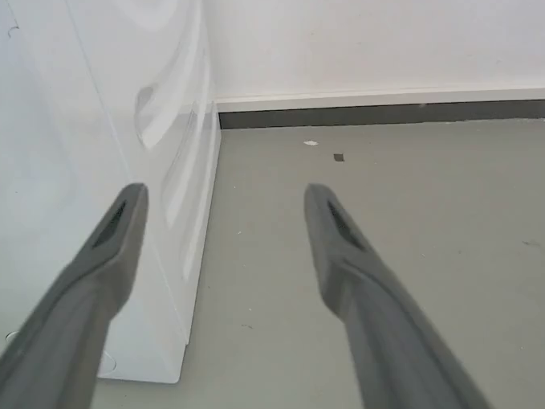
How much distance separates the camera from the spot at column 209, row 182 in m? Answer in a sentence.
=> The camera is separated from the spot at column 209, row 182 by 0.644m.
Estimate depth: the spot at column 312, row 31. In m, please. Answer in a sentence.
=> Looking through the camera, the spot at column 312, row 31 is about 0.671m away.
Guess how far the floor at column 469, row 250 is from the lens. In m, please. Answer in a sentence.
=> The floor at column 469, row 250 lies at roughly 0.595m from the camera.
